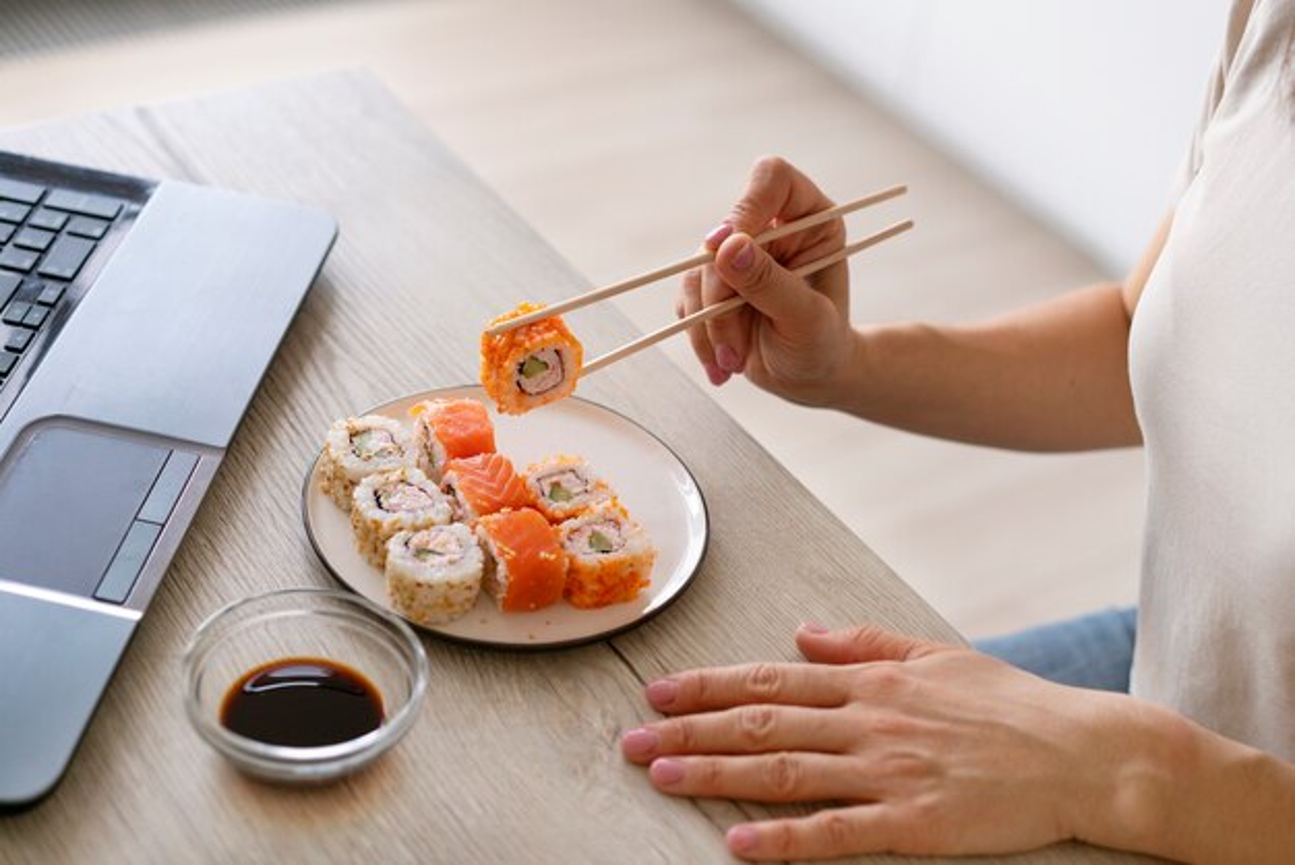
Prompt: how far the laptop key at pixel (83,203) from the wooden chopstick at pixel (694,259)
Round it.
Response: around 30 cm

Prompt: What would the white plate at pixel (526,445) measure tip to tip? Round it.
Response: around 18 cm

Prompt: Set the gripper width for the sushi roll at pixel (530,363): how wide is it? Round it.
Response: around 4 cm

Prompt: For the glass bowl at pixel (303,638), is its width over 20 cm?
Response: no

